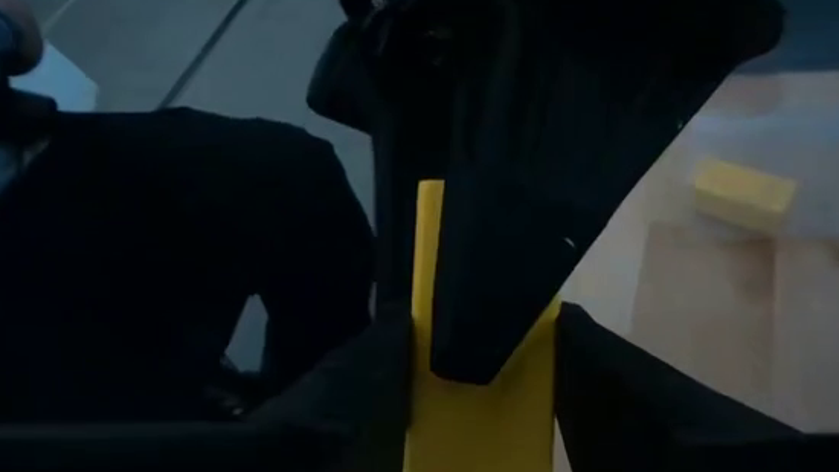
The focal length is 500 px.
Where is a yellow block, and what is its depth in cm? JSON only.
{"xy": [743, 194], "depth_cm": 34.3}
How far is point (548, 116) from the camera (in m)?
0.09
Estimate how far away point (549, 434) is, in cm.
9.6
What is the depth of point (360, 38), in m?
0.14
